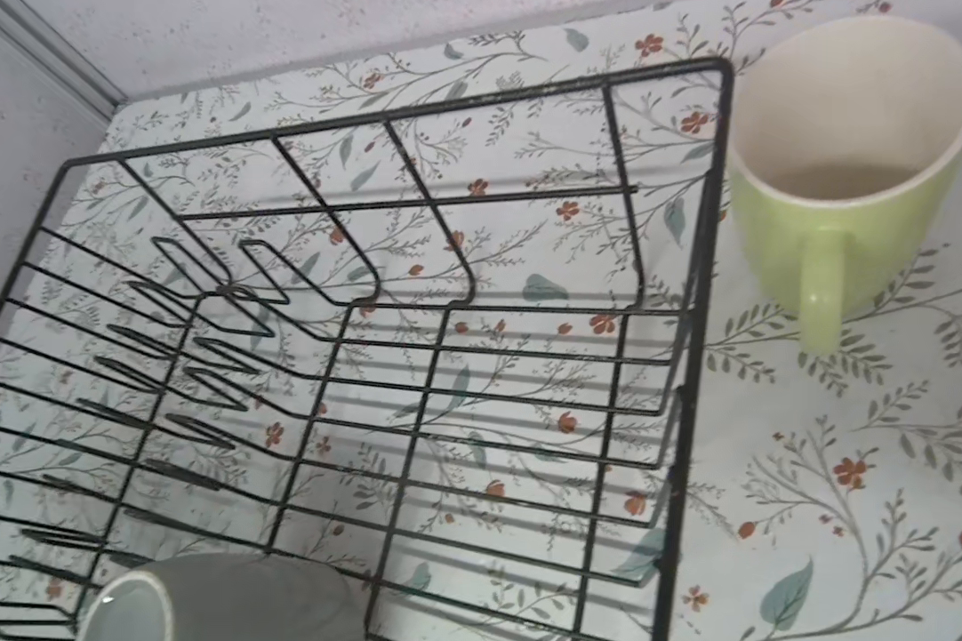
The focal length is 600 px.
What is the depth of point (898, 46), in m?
0.230
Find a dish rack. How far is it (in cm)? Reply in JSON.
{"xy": [342, 341], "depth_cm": 38.5}
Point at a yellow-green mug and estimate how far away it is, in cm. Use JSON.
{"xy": [858, 100], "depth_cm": 25.1}
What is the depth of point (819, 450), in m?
0.279
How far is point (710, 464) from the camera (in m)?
0.296
